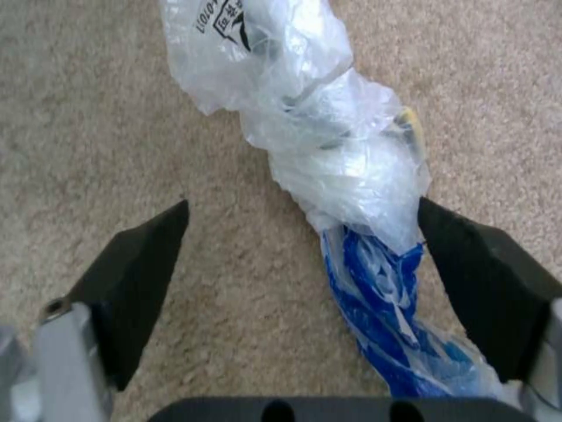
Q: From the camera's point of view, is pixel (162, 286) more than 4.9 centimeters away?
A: Yep
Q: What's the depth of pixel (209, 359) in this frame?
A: Its depth is about 11.2 centimeters.
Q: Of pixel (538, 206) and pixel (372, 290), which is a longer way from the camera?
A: Probably pixel (538, 206).
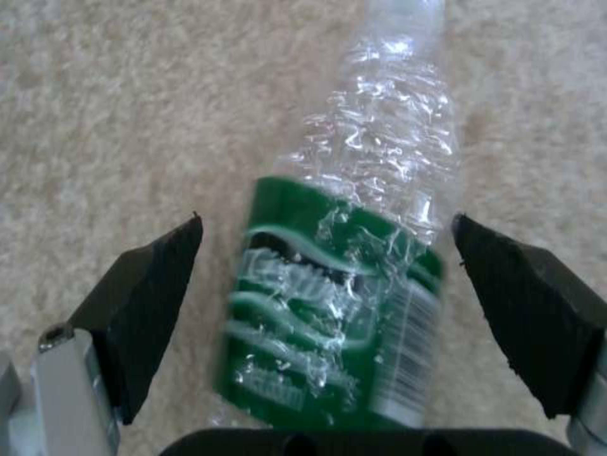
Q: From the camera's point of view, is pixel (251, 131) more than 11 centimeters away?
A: Yep
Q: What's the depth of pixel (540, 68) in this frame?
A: Its depth is about 16.2 centimeters.
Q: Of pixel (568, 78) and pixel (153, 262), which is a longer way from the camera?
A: Probably pixel (568, 78).
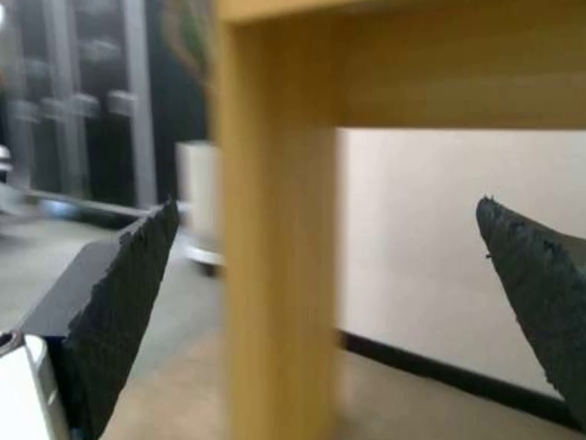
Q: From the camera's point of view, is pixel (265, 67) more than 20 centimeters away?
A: Yep
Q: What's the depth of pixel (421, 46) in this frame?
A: Its depth is about 70.6 centimeters.
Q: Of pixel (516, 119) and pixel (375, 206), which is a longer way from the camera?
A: Probably pixel (375, 206).
